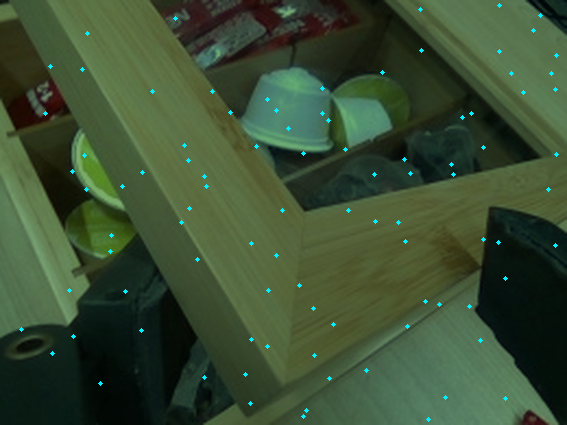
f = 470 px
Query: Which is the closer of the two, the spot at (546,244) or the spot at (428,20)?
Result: spot at (546,244)
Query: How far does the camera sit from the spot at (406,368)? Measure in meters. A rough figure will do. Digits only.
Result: 0.25
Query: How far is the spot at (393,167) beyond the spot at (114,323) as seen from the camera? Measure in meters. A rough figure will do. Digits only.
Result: 0.15
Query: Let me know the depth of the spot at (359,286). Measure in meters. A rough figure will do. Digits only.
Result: 0.09
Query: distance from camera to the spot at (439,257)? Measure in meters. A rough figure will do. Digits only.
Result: 0.11
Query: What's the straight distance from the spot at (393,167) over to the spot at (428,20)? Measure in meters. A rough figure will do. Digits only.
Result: 0.11
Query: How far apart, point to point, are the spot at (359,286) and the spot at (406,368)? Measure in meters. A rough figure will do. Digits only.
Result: 0.18
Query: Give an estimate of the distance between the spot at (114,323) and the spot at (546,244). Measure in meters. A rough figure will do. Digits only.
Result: 0.07
